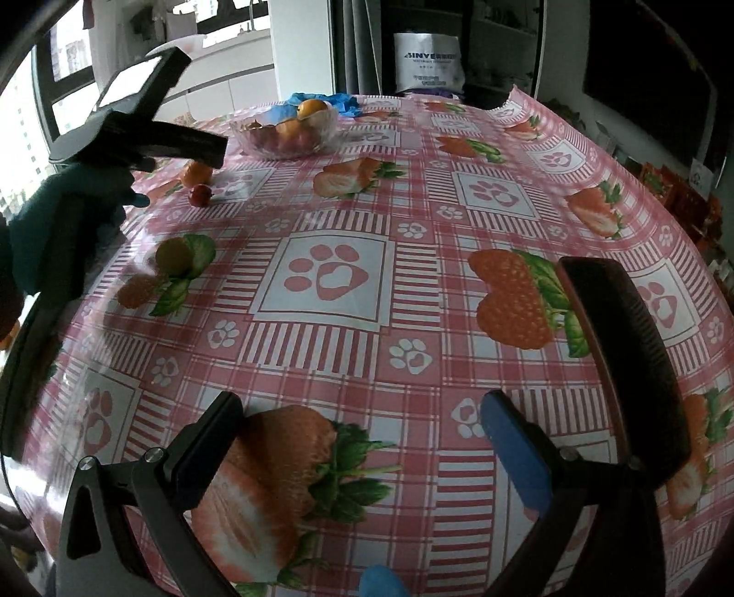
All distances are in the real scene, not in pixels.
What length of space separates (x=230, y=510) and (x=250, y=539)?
0.015 metres

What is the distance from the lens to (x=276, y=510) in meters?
0.088

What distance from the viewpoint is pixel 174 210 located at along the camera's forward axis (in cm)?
23.5

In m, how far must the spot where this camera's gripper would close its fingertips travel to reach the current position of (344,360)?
0.017

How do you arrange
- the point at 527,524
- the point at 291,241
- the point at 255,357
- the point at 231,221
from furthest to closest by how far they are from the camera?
the point at 231,221 > the point at 291,241 > the point at 255,357 > the point at 527,524

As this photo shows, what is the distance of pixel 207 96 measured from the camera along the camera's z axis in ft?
3.365

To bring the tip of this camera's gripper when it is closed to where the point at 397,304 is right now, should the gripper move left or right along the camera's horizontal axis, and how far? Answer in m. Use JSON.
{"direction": "right", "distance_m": 0.019}

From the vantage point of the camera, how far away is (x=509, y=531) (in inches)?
3.07

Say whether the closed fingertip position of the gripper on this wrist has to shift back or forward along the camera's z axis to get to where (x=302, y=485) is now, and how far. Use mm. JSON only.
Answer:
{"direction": "back", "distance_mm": 34}

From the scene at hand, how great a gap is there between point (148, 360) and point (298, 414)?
0.333 feet

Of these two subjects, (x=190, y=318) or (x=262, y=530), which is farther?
(x=190, y=318)

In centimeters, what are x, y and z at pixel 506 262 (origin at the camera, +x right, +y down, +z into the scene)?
(9.7, -3.4, 16.7)

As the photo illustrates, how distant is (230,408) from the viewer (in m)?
0.098

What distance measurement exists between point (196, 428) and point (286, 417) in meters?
0.043

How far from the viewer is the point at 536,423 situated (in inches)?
4.13

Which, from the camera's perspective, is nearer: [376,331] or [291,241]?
[376,331]

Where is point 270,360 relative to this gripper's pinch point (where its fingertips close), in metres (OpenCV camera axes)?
(-0.044, -0.014, 0.001)

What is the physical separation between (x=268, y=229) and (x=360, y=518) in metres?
0.190

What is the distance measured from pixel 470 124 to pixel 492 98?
1375mm

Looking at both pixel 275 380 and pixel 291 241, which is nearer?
pixel 275 380

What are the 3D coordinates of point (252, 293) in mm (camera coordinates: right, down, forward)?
(-63, -12, 157)

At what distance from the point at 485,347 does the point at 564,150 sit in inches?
14.00

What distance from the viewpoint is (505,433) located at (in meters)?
0.085

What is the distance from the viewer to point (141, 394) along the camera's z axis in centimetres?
11.8

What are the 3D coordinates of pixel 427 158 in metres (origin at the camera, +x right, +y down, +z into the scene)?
(0.073, -0.168, 0.265)

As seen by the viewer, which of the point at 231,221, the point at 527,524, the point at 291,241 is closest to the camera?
the point at 527,524

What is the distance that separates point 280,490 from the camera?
3.68 inches
